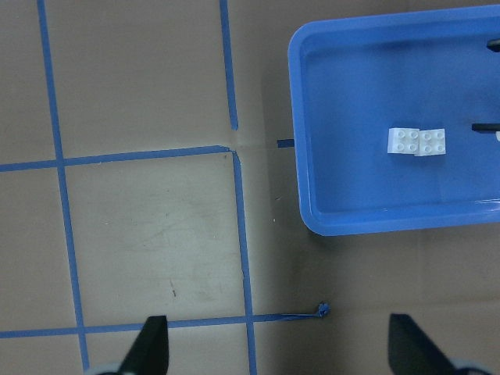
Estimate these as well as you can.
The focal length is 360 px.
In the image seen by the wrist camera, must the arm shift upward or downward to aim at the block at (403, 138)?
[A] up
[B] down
A
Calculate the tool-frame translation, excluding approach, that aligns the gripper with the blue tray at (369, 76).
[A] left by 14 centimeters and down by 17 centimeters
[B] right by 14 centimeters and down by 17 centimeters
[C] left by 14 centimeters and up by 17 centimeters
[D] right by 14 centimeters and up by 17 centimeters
D
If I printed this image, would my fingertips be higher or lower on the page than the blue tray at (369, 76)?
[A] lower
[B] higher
A
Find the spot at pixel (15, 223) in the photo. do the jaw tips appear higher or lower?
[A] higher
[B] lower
B
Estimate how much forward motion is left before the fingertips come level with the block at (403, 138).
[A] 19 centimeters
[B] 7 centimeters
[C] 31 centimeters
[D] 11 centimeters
C
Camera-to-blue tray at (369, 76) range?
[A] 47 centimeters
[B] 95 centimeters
A
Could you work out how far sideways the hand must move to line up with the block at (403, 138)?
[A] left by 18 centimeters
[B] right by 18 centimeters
B
